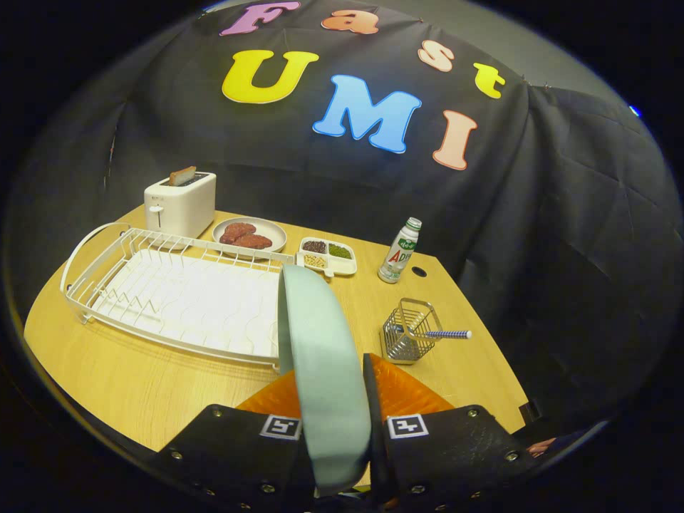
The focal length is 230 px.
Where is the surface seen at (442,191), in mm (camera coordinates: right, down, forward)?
(415, -317, 880)

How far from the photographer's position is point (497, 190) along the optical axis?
86.4 centimetres

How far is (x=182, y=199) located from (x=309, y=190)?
48.7 cm

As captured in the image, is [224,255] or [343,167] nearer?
[224,255]

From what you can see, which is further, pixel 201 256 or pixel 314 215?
pixel 314 215

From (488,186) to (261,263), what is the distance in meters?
1.00

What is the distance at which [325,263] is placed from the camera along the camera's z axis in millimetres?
592

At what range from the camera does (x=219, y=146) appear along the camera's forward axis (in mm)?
648

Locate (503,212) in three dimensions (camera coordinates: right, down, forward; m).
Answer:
(0.712, -0.233, 0.842)

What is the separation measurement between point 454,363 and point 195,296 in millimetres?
522

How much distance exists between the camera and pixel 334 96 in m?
0.64

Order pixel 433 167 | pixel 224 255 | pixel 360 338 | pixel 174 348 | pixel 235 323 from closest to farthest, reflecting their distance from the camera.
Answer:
pixel 174 348, pixel 235 323, pixel 360 338, pixel 224 255, pixel 433 167

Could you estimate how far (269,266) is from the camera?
0.50 m

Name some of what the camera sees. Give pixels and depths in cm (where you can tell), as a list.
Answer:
- spoon (447, 333): 31.0 cm
- pale green plate (320, 355)
- small bottle (400, 251): 56.2 cm
- divided snack tray (328, 256): 62.8 cm
- small wire basket (410, 331)
- white wire dish rack (172, 293)

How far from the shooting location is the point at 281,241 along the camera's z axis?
24.44 inches

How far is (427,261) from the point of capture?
2.705 feet

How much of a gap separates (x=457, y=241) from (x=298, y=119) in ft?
2.92

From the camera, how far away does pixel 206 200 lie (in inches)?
20.77
